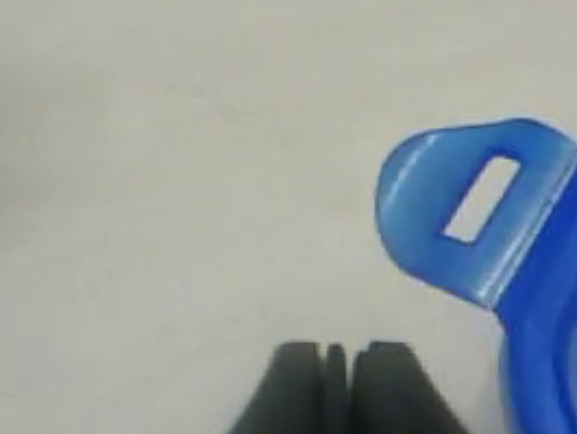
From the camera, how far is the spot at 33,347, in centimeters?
33.5 cm
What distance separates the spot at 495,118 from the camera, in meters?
0.395 m
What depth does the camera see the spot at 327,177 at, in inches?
14.7 in
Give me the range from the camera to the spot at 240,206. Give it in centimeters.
36.6 cm
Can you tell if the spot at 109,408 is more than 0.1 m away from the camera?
yes
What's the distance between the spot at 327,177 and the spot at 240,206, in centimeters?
3.3 cm
